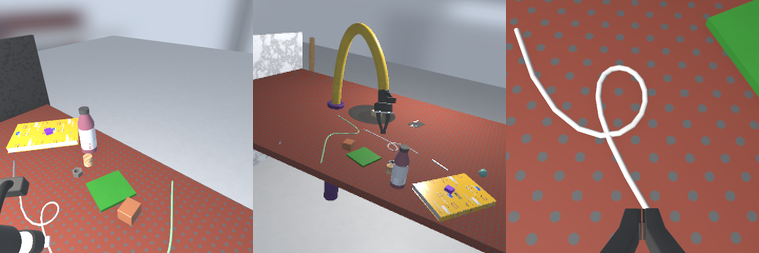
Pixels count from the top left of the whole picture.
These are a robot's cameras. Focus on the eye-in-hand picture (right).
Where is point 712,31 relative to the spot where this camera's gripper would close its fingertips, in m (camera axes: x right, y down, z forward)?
(0.066, -0.137, 0.071)

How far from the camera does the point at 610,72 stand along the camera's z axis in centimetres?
18.7

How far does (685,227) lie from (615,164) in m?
0.064

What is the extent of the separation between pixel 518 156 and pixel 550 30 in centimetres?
11.1

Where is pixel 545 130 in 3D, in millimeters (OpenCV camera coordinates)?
(-64, 3, 171)

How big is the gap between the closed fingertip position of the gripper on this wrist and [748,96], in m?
0.130

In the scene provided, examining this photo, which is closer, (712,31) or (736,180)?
(736,180)

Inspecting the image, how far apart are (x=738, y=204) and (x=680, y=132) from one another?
0.064 meters

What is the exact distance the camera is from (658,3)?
216 mm

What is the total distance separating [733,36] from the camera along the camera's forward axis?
0.649 feet

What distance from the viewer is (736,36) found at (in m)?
0.198

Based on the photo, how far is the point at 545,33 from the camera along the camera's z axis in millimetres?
199

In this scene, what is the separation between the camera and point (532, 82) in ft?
0.602

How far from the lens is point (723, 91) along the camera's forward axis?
0.188 meters

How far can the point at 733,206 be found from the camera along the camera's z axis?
15.9 cm

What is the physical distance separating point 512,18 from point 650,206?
0.646 feet

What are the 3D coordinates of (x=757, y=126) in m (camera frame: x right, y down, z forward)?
(0.098, 0.000, 0.179)

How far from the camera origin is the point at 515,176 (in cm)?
15.9

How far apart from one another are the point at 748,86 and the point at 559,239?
183 mm

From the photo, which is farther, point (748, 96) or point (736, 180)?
point (748, 96)

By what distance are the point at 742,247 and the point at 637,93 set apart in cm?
13.1

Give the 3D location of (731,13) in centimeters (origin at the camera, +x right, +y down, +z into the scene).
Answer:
(8.9, -10.1, 20.6)
